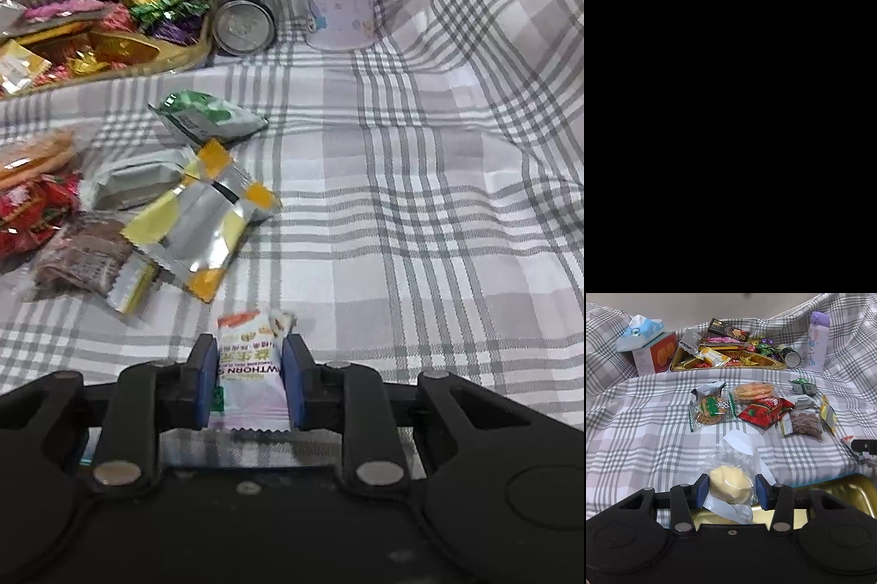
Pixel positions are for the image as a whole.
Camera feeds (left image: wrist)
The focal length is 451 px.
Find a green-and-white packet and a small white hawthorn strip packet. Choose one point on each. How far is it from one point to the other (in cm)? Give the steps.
Green-and-white packet: at (207, 118), depth ≈ 26.2 cm
Small white hawthorn strip packet: at (252, 382), depth ≈ 12.6 cm
Difference across the image ≈ 11.6 cm
Depth difference = 26.2 - 12.6 = 13.6 cm
Distance = √(difference across the image² + depth difference²) = √(11.6² + 13.6²) = 17.9 cm
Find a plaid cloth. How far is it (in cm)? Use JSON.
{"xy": [479, 202], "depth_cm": 22.9}
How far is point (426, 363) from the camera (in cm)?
17.5
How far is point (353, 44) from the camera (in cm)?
37.1
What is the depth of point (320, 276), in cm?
21.5
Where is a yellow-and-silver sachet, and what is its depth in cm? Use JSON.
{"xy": [204, 219], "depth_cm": 21.9}
